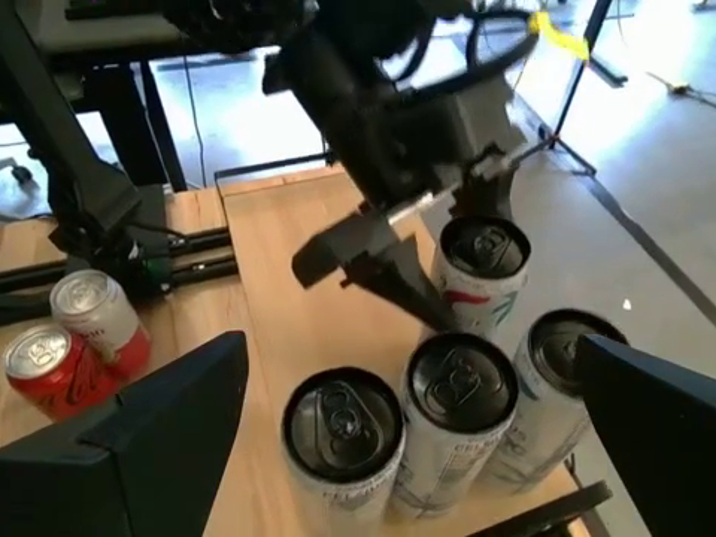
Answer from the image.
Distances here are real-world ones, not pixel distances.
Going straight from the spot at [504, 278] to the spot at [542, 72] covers 293.3 centimetres.
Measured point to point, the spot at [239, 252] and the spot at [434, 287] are 25.4 centimetres apart.
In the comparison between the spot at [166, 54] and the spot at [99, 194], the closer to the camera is the spot at [99, 194].
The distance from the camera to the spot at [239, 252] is 48.6 centimetres.
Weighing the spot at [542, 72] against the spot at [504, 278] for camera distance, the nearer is the spot at [504, 278].
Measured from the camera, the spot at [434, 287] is 29.5 centimetres away.
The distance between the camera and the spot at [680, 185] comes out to 213.6 centimetres.
